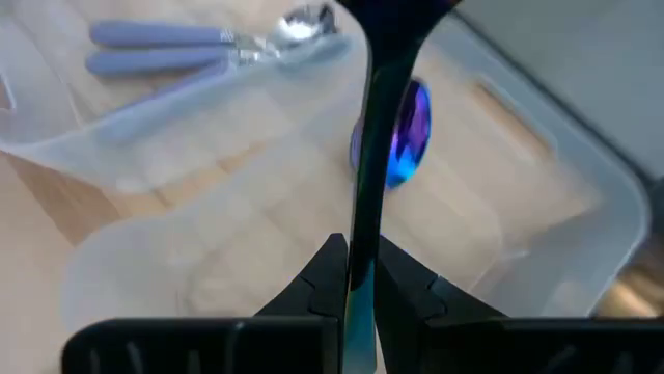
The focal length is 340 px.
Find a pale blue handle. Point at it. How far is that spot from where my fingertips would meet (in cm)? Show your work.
Where the fingertips would meet: pixel (362, 246), depth ≈ 10.9 cm
Pale blue handle: pixel (109, 62), depth ≈ 20.9 cm
Forward = object depth - fingertip depth = 20.9 - 10.9 = 10.0 cm
Right of the fingertips ≈ -14.9 cm
Down from the fingertips ≈ -9.8 cm
Total distance = sqrt(forward^2 + right^2 + down^2) = sqrt(10.0^2 + (-14.9)^2 + (-9.8)^2) = 20.4 cm
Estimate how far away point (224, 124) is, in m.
0.213
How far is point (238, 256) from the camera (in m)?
0.187
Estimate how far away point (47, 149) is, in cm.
19.4
